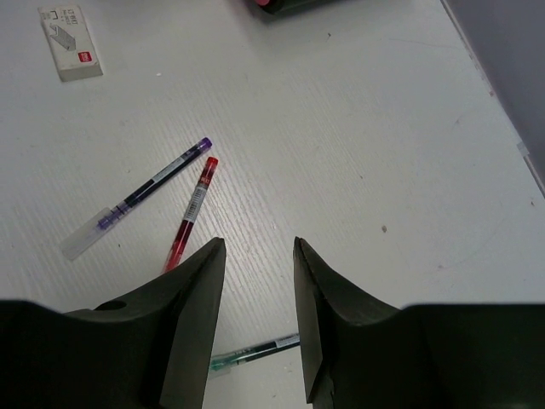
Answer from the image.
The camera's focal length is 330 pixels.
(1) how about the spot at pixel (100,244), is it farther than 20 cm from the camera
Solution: yes
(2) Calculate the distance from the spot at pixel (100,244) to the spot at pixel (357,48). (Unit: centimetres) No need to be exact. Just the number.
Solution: 31
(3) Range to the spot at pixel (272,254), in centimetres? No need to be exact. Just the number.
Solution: 29
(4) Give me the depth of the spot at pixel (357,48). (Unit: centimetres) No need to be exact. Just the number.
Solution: 35
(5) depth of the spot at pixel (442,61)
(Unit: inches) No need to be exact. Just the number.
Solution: 15
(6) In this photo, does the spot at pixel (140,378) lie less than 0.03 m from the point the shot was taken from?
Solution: no
